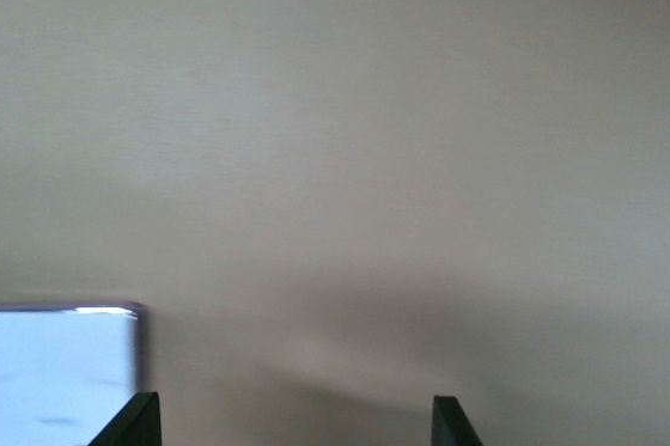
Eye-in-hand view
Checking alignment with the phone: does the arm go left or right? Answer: left
